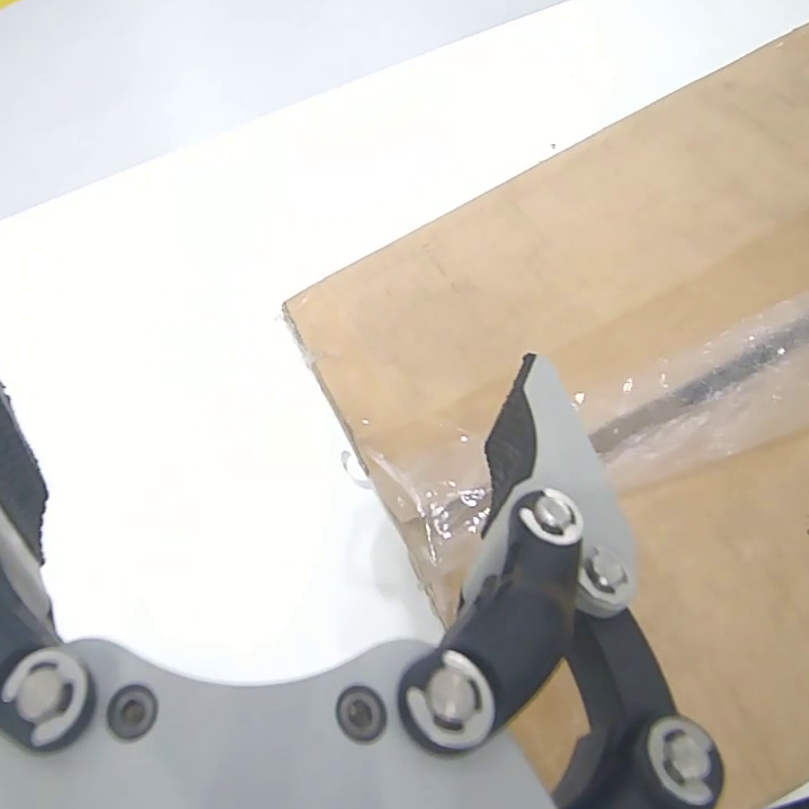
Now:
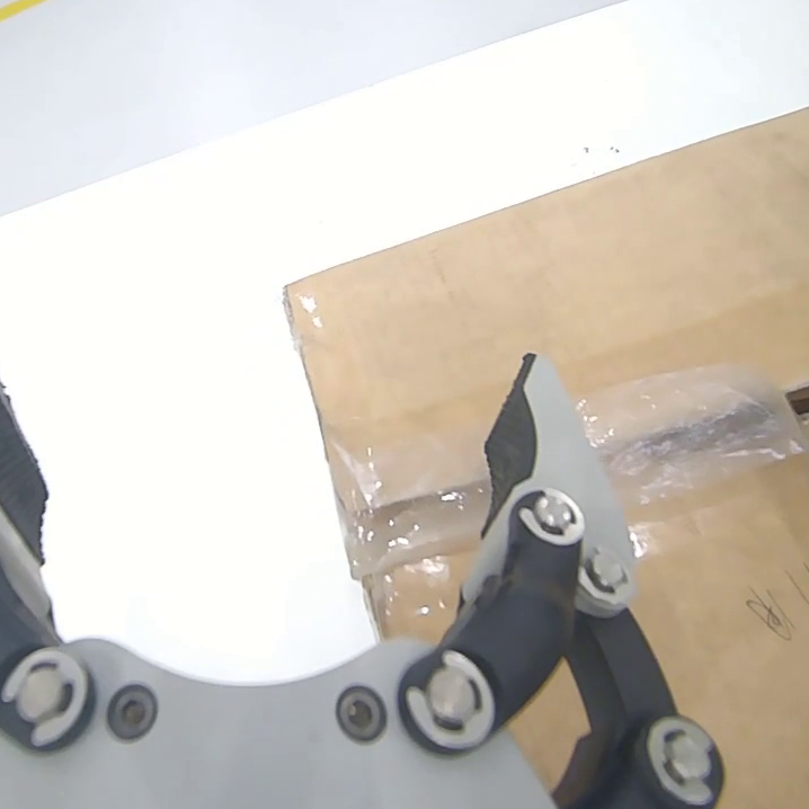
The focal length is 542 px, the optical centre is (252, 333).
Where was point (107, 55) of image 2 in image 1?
[80, 56]
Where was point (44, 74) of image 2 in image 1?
[16, 78]
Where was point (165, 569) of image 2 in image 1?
[149, 583]
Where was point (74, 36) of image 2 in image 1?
[46, 38]
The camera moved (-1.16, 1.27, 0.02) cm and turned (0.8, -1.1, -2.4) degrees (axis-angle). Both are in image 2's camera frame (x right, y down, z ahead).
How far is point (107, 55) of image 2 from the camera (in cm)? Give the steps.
Match in image 1: (80, 56)
Lens distortion: small
Corrected for the turn = (80, 56) rotated by (-0.8, 1.1, 2.4) degrees = (104, 60)
Disparity in y = 60 − 55 = 5 px, too small to triangulate
Estimated depth ≈ 170.6 cm
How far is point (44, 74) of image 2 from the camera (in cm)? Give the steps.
Match in image 1: (16, 78)
Lens distortion: small
Corrected for the turn = (16, 78) rotated by (-0.8, 1.1, 2.4) degrees = (40, 80)
Disparity in y = 80 − 74 = 6 px, too small to triangulate
Estimated depth ≈ 175.9 cm
